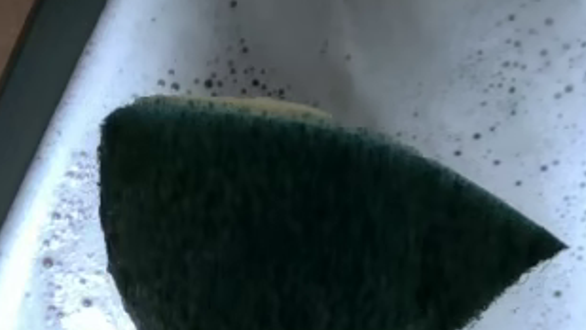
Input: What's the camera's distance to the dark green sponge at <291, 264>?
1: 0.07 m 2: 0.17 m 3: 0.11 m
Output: 1
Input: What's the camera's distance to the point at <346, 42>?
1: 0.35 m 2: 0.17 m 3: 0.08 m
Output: 2
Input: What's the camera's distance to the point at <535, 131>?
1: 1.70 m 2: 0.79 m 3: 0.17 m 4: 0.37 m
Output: 3
